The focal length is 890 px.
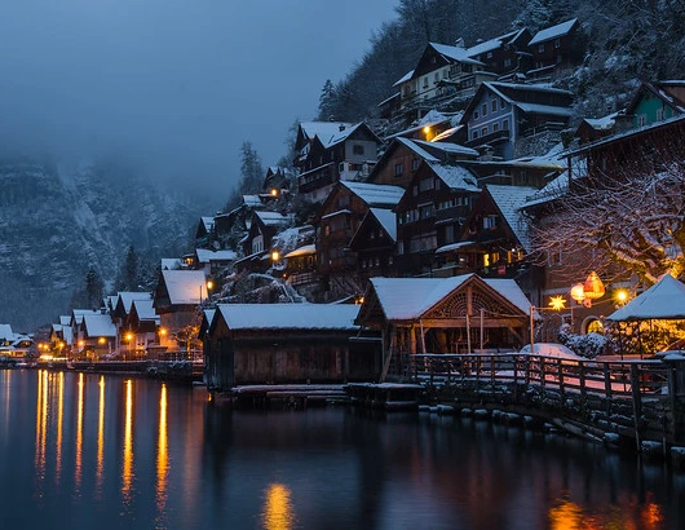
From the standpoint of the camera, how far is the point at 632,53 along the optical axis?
79.6 m

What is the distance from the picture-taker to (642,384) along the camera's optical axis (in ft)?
85.0

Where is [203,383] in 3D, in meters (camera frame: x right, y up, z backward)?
(-11.59, -9.86, -73.92)

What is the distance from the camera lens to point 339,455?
92.0 ft

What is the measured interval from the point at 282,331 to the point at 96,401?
1496 cm

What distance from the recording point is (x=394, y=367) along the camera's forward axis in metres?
49.5

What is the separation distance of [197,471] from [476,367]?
18.6m

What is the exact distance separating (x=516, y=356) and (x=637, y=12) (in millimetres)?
52429

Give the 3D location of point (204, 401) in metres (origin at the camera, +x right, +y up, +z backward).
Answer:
(-8.54, -8.46, -55.00)

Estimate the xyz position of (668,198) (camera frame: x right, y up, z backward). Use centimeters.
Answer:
(1461, 298, -3979)

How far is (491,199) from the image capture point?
201ft

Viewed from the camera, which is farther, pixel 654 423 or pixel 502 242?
pixel 502 242

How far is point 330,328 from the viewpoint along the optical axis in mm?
52934

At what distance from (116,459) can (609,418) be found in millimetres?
15417

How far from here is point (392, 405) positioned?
141 feet

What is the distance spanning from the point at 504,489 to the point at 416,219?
54.0 meters

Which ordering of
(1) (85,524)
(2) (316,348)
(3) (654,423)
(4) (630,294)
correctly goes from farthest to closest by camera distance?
(2) (316,348)
(4) (630,294)
(3) (654,423)
(1) (85,524)

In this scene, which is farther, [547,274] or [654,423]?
[547,274]

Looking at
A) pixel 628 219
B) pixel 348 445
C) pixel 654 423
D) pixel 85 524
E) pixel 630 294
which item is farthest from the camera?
pixel 630 294

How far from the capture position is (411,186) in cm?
7475

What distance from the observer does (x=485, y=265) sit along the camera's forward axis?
210 feet

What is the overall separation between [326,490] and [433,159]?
193ft

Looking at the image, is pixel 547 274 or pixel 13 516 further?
pixel 547 274
